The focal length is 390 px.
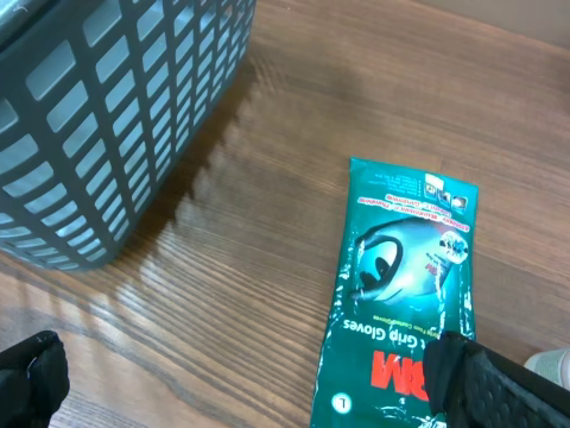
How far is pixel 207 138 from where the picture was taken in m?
0.434

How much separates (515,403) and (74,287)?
0.359m

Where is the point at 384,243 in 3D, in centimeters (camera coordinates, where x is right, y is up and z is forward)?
(9.5, -2.8, 38.5)

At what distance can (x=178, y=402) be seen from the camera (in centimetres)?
31.3

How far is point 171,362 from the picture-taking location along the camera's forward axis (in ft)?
1.067

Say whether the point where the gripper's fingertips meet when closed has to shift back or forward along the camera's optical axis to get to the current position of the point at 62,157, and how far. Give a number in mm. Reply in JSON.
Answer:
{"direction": "forward", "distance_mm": 91}

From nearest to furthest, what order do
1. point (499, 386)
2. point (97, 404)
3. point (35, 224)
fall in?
point (499, 386), point (35, 224), point (97, 404)

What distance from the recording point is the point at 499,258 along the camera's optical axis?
0.417 metres

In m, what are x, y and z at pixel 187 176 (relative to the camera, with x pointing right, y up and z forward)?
(-0.106, 0.040, 0.408)

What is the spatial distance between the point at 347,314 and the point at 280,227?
107 millimetres

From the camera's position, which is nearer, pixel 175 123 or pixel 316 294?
pixel 175 123

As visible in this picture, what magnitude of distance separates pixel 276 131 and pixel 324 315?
0.708 feet

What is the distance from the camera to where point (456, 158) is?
47.0 cm

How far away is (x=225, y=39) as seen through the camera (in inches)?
13.37

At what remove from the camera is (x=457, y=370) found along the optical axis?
0.089 meters

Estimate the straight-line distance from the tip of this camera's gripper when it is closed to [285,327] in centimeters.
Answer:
26.8

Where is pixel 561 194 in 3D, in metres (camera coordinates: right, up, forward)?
(0.316, 0.023, 0.467)

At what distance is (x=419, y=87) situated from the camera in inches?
20.32

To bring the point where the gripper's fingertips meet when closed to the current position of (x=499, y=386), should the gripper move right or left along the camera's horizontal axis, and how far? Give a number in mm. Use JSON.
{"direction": "right", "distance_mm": 49}

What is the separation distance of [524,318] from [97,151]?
406mm

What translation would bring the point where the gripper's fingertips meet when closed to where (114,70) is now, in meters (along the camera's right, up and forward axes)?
(-0.080, 0.109, 0.100)

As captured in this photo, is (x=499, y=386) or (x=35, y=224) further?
(x=35, y=224)

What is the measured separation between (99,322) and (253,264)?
0.150 meters

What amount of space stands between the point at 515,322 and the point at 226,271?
28.3 centimetres

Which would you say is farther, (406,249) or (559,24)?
(559,24)

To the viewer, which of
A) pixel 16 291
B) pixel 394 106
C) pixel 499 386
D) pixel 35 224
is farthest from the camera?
pixel 394 106

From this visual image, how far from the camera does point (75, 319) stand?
328 millimetres
